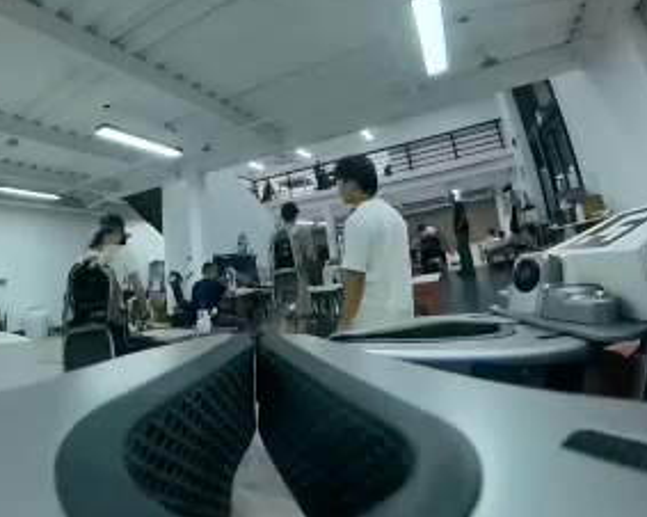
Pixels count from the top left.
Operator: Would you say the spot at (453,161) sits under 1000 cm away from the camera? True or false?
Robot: True
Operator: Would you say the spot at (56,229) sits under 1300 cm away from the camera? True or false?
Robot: True
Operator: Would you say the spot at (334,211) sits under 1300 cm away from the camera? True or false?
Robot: True
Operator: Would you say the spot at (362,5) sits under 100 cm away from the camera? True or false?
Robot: False
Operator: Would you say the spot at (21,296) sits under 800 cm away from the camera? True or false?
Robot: True
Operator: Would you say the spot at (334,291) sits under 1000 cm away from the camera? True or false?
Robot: True
